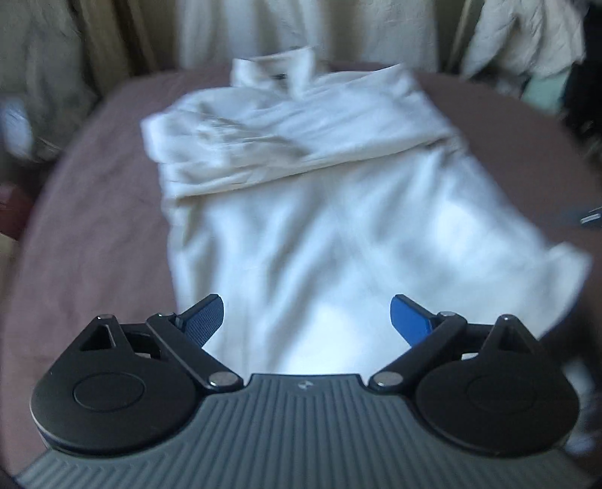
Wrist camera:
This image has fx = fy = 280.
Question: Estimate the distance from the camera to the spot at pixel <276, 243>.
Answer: 0.354 m.

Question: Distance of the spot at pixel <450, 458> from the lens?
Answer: 0.037 m.

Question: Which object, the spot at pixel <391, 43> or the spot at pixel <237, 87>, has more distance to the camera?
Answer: The spot at pixel <391, 43>.

